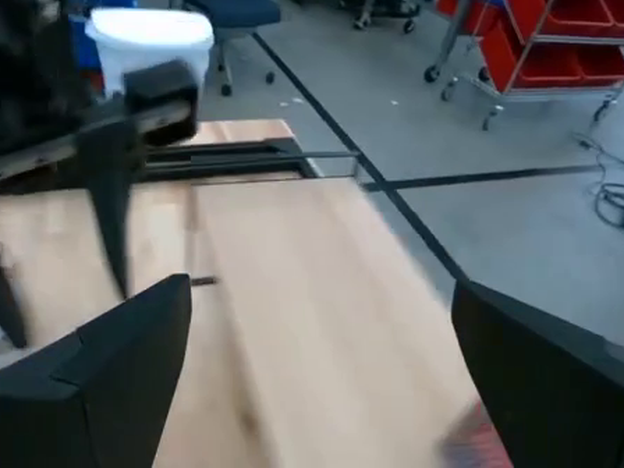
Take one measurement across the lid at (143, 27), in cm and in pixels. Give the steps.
Real size: about 43.1 cm
Opposite edges: (91, 25), (212, 31)
Size in pixels = sqrt((212 - 91)^2 + (31 - 25)^2) = 121 px
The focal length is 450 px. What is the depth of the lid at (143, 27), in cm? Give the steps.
Depth = focal length * real size / size in pixels = 450 * 43.1 / 121 = 160.3 cm
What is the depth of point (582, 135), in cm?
312.6
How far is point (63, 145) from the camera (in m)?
0.210
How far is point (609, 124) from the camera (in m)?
3.342
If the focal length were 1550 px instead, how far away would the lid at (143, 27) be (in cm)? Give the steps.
Depth = focal length * real size / size in pixels = 1550 * 43.1 / 121 = 552.1 cm
